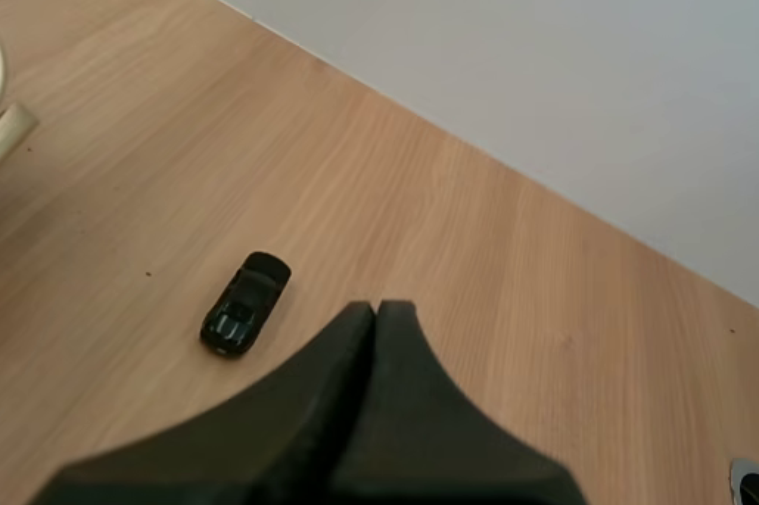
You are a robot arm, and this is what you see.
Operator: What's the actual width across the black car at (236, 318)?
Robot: 2.7 centimeters
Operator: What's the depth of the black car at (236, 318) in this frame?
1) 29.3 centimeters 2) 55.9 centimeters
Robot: 1
